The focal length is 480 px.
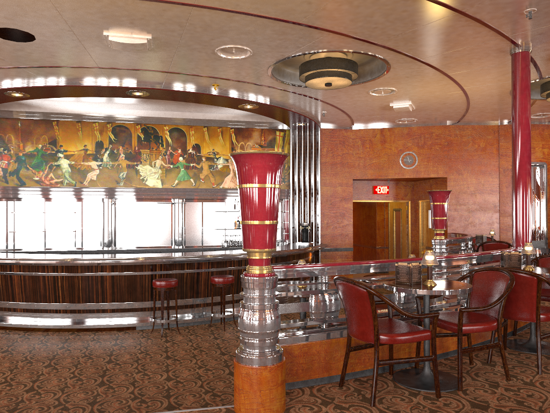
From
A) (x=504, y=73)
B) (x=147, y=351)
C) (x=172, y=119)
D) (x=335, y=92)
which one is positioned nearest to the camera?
(x=147, y=351)

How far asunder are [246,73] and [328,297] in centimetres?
404

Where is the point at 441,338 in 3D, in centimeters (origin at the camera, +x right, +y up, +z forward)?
(143, -108, 410)

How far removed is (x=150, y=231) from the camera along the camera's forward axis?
10.1m

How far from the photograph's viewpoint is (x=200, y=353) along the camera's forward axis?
569 cm

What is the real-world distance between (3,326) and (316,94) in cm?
608

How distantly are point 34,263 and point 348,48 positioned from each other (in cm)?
506

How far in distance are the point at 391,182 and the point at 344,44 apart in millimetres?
6249

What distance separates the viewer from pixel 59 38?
528cm

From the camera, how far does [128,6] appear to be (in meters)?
4.48

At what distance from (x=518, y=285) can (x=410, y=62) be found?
348 centimetres

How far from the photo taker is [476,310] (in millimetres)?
3366

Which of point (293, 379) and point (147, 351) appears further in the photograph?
point (147, 351)

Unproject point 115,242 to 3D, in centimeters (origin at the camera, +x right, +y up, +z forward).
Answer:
(-330, -62, 988)

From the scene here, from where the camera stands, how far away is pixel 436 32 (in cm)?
514

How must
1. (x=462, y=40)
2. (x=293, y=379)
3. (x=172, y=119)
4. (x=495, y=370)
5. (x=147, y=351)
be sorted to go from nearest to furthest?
(x=293, y=379) < (x=495, y=370) < (x=462, y=40) < (x=147, y=351) < (x=172, y=119)

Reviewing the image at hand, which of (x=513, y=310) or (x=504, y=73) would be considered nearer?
(x=513, y=310)

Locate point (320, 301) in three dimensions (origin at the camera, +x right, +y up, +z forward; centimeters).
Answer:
(34, -66, 354)

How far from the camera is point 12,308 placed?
23.1 ft

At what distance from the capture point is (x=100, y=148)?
9.64 m

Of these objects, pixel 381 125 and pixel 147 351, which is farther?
pixel 381 125

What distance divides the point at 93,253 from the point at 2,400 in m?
5.35

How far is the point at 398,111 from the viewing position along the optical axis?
28.5 feet
